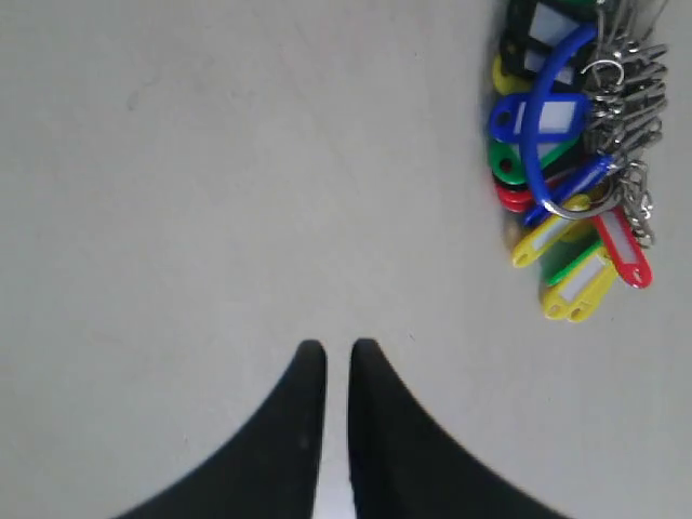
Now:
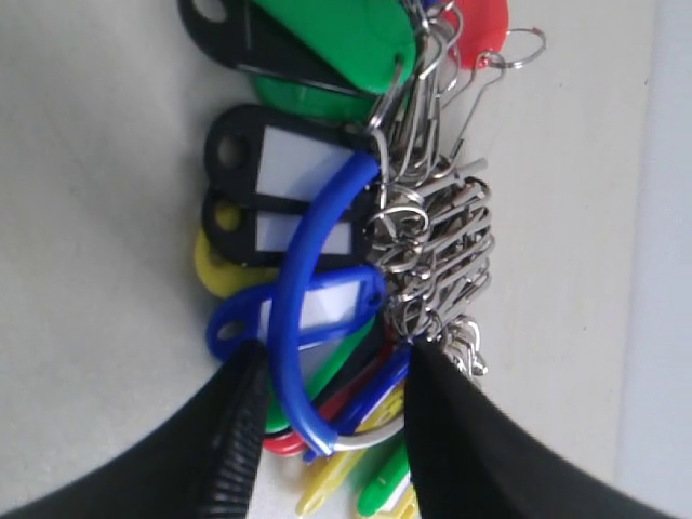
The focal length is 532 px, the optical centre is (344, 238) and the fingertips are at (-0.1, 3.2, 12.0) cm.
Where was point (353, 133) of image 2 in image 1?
[582, 13]
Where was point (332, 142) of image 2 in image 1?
[570, 16]
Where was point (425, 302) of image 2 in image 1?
[615, 136]
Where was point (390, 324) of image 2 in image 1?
[589, 144]
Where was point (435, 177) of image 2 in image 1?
[629, 51]
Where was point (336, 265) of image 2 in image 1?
[564, 90]
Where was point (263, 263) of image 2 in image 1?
[525, 77]
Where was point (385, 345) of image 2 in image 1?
[583, 157]
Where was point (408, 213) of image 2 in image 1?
[610, 67]
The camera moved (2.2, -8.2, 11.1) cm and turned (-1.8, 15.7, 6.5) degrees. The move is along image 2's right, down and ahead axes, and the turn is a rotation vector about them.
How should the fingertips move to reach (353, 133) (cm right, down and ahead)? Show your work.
Match in image 1: (582, 13)
Lens distortion: small
Corrected for the turn = (582, 13) rotated by (1.8, -15.7, -6.5) degrees = (399, -6)
Shift in y = -6 − 133 = -139 px
Pixels from centre = -6 − 238 = -244 px
Depth = (focal length × move down − pixels from centre × move ahead) ÷ shift = (532 × (-8.2) − (-244) × 11.1) ÷ (-139) = (-4362.4 − (-2708.4)) ÷ (-139) = -1654 ÷ (-139) = 11.9 cm
Right of the camera = (x − centre x) × depth ÷ focal length = (353 − 344) × 11.9 ÷ 532 = 0.2 cm
Down from the camera = (y − centre y) × depth ÷ focal length = (133 − 238) × 11.9 ÷ 532 = -2.3 cm
Offset = (right, down, depth) − fingertips = (0.2, -2.3, 11.9) − (-0.1, 3.2, 12.0) = (0.3, -5.5, -0.1) cm
Between the fingers? no
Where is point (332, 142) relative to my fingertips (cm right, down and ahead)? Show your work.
Match in image 1: (570, 16)
Lens distortion: small
Corrected for the turn = (570, 16) rotated by (1.8, -15.7, -6.5) degrees = (389, -3)
Shift in y = -3 − 142 = -145 px
Pixels from centre = -3 − 238 = -241 px
Depth = (focal length × move down − pixels from centre × move ahead) ÷ shift = (532 × (-8.2) − (-241) × 11.1) ÷ (-145) = (-4362.4 − (-2675.1)) ÷ (-145) = -1687.3 ÷ (-145) = 11.6 cm
Right of the camera = (x − centre x) × depth ÷ focal length = (332 − 344) × 11.6 ÷ 532 = -0.3 cm
Down from the camera = (y − centre y) × depth ÷ focal length = (142 − 238) × 11.6 ÷ 532 = -2.1 cm
Offset = (right, down, depth) − fingertips = (-0.3, -2.1, 11.6) − (-0.1, 3.2, 12.0) = (-0.2, -5.3, -0.4) cm
Between the fingers? no
